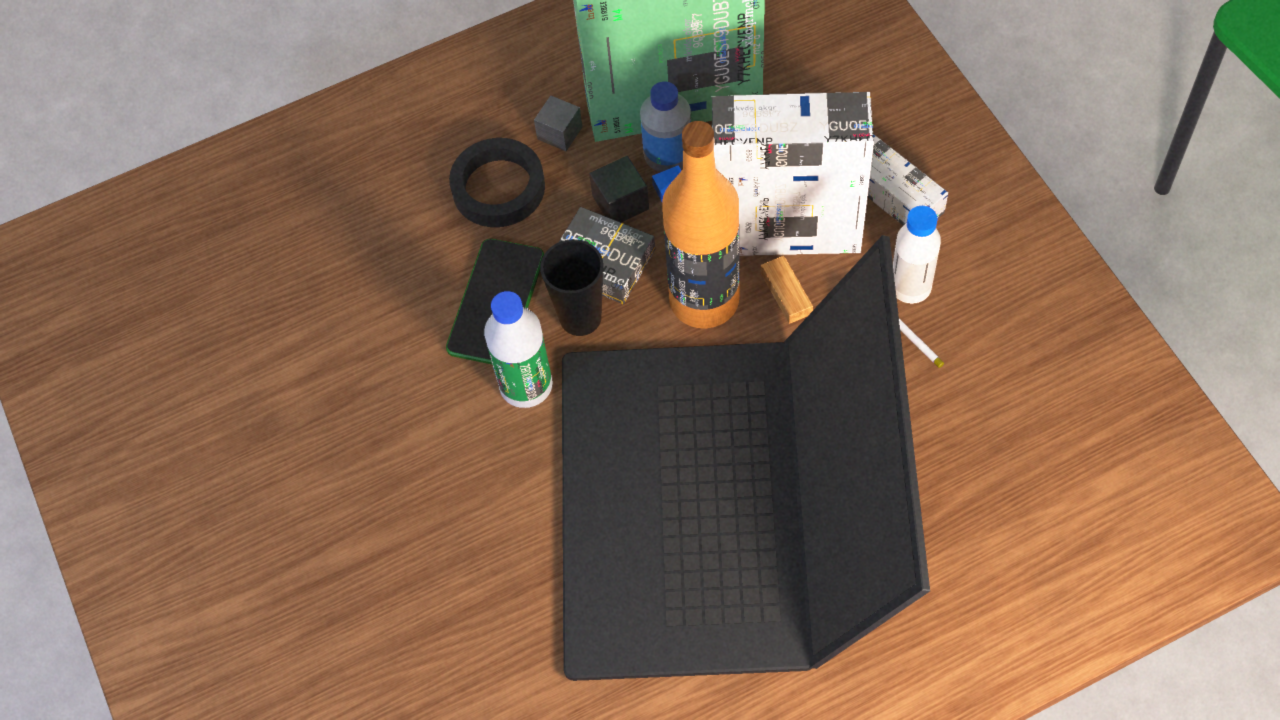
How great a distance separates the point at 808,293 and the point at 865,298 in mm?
209

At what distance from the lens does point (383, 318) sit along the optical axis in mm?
1831

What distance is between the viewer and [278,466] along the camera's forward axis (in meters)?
1.753

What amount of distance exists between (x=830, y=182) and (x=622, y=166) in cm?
25.4

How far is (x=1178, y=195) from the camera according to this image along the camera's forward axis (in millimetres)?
2956

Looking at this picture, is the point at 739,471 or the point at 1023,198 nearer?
the point at 739,471

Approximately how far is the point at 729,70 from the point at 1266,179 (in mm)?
1495

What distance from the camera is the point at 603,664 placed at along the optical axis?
1.621m

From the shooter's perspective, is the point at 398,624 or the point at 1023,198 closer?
the point at 398,624

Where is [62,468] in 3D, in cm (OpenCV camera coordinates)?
(-60.7, 11.4, 176.6)

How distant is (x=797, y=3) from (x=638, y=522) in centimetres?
69.7

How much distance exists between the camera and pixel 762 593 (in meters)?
1.645

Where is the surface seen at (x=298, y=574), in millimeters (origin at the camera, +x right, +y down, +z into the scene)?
(-345, 216, 1695)

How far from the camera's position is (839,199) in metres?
1.746

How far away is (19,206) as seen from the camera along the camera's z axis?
3.078 m

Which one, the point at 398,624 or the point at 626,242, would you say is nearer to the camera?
the point at 398,624

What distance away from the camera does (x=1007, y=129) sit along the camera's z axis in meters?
3.042

